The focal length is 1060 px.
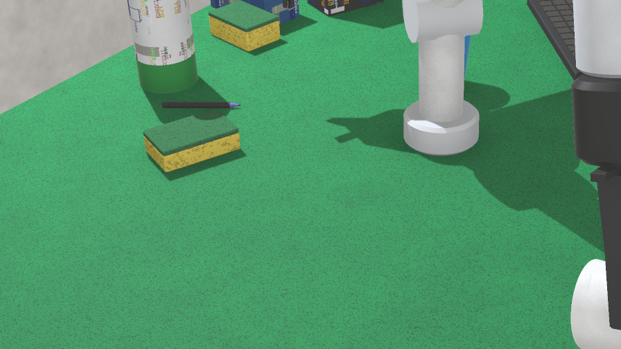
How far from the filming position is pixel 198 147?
1191 mm

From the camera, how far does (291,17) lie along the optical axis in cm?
153.4

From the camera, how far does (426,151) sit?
118.2 centimetres

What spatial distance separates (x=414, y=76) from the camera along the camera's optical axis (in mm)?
1357

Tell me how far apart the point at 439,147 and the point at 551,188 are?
133 mm

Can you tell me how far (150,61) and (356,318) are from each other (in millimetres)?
529

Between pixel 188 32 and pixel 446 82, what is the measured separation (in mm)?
362

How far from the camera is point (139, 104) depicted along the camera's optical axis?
133.3cm

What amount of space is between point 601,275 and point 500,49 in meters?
0.703

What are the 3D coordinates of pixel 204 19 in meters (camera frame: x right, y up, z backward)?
(-0.156, 0.228, -1.558)

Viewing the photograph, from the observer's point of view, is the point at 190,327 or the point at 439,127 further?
the point at 439,127

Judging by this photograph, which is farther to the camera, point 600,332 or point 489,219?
point 489,219

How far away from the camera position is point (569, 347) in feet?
2.953

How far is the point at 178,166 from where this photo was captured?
1.188 meters

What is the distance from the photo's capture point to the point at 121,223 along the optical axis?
110.4 cm

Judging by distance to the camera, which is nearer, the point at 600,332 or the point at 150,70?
the point at 600,332

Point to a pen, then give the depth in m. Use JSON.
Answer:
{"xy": [198, 104], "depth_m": 1.311}

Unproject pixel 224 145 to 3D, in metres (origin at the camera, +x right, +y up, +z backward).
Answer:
(-0.098, 0.033, -1.207)

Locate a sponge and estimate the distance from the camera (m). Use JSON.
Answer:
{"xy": [244, 25], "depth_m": 1.439}
